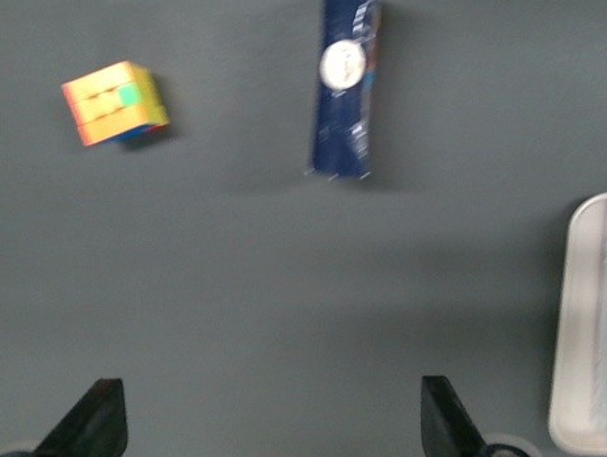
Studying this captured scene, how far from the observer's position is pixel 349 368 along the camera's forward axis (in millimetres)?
514

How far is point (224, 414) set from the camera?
0.532 metres

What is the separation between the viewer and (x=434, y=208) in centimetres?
47.7

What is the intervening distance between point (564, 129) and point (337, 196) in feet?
0.704

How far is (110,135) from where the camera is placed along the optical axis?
433 mm

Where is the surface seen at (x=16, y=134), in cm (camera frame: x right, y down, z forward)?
(-27.5, -9.0, 48.4)

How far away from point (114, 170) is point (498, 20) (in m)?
0.377

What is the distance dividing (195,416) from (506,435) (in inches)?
12.56

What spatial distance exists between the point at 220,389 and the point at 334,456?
0.139 metres

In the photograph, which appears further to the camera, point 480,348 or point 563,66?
point 480,348

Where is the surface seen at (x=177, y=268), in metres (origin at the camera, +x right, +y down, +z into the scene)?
(-0.124, 0.039, 0.502)

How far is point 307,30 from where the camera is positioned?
1.476 ft

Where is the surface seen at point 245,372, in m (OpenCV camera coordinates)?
(-0.058, 0.146, 0.521)

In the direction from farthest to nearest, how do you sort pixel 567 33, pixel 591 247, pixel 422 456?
pixel 422 456 → pixel 591 247 → pixel 567 33

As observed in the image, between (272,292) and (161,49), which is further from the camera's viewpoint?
(272,292)

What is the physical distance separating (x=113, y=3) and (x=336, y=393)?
1.407 ft

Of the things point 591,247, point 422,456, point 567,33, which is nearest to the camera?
point 567,33

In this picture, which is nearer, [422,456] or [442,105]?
[442,105]

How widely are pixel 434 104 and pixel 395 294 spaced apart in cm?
18.3

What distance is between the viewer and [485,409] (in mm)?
514

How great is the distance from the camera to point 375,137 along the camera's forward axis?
18.34 inches

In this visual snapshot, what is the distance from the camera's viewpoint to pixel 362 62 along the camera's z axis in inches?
14.84

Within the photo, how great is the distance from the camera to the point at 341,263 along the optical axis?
492 millimetres
